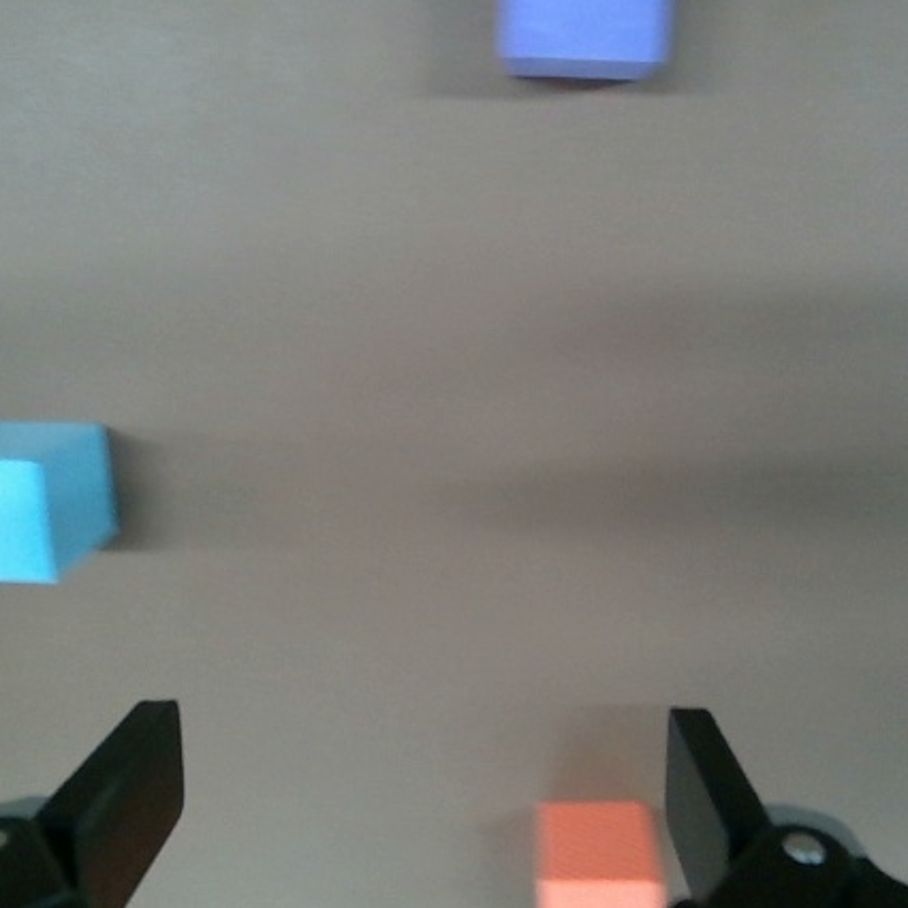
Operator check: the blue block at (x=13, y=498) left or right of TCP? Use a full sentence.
With respect to the fingers, the blue block at (x=13, y=498) is located on the left.
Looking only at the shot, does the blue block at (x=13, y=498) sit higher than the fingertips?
Yes.
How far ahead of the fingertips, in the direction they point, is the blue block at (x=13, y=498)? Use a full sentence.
The approach depth from the fingertips to the blue block at (x=13, y=498) is about 0.210 metres.
